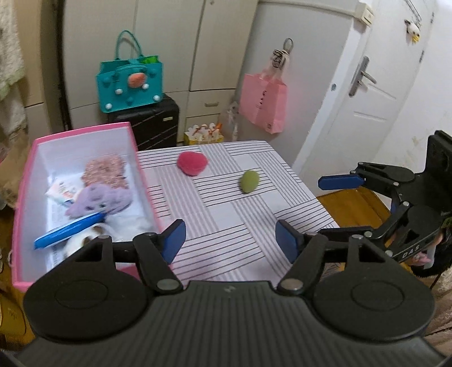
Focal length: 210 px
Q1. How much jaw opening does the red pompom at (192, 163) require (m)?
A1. 0.065 m

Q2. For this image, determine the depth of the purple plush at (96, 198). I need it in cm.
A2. 26.5 cm

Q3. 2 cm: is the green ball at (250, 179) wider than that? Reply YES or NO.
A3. YES

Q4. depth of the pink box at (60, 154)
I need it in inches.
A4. 12.6 in

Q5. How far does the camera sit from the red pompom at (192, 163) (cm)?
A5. 44.4 cm

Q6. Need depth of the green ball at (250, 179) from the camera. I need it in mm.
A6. 449 mm

